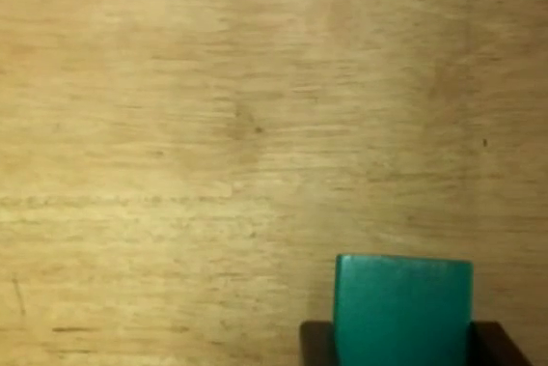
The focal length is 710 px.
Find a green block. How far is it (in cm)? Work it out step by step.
Position in the image: (399, 294)
Edge pixels: (334, 326), (466, 332)
Span in pixels = √((466 − 334)² + (332 − 326)²) = 132 px
Real span ≈ 3.0 cm
Depth = focal length × real span / span in pixels = 710 × 3.0 / 132 = 16.1 cm
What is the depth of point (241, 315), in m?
0.20
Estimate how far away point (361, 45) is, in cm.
19.5
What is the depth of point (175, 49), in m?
0.20
